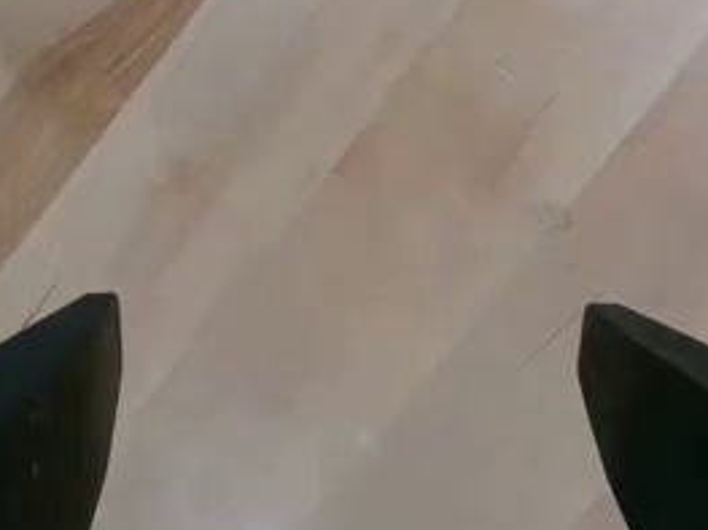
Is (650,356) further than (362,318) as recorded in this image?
No

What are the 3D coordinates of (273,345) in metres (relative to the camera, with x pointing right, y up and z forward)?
(-0.018, -0.017, 0.191)

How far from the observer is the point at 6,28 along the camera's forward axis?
0.18m

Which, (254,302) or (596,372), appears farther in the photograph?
(254,302)

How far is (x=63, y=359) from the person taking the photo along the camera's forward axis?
0.09 meters

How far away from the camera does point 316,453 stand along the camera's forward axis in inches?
7.67

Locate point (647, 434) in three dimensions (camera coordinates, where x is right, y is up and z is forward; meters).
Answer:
(0.031, -0.018, 0.097)

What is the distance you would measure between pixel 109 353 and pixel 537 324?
0.356 feet

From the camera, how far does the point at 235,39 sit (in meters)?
0.18

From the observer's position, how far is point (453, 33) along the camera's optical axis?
18.1 cm

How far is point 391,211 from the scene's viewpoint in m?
0.19

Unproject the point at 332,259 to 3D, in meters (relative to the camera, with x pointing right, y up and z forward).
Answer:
(-0.005, 0.001, 0.188)

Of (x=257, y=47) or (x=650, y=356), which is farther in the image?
(x=257, y=47)

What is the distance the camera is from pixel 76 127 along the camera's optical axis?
7.23 inches

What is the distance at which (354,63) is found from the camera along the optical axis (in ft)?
0.60

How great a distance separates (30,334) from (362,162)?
105 millimetres

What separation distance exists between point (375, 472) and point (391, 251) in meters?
0.05

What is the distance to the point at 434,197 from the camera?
0.19 meters

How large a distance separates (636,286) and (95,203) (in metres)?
0.12

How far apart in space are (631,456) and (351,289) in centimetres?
9.3

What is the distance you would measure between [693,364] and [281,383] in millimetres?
114
